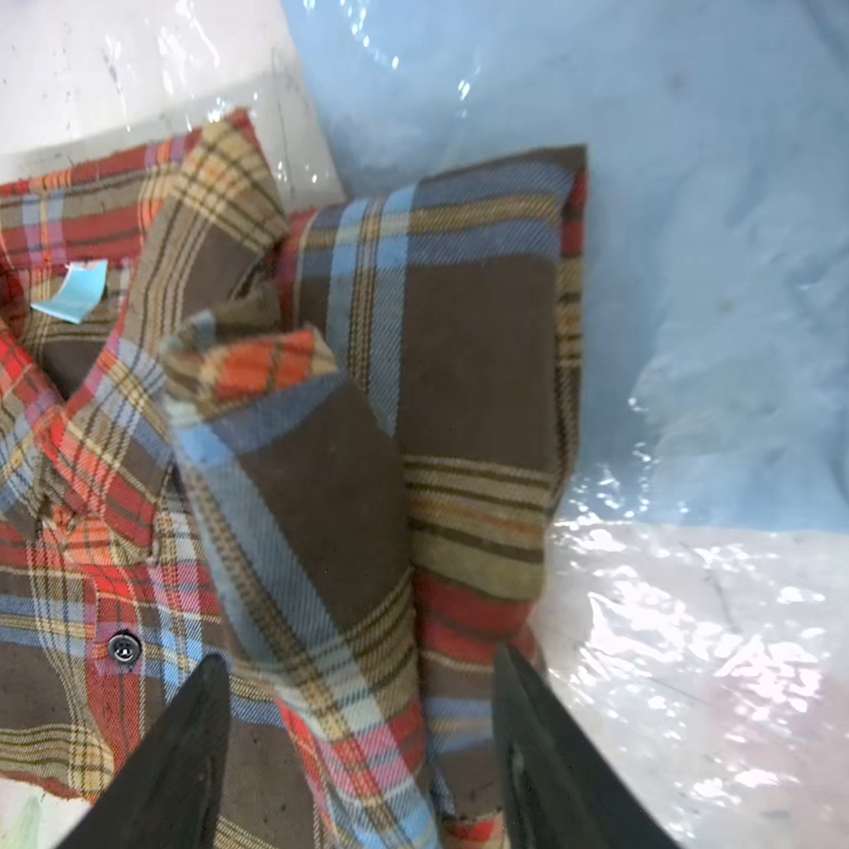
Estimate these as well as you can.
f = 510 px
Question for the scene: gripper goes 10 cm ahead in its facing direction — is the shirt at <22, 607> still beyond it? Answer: No.
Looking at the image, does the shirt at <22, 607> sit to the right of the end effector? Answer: No.
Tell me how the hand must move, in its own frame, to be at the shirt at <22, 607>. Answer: 13.6 cm left, 7.6 cm down, 8.5 cm forward.
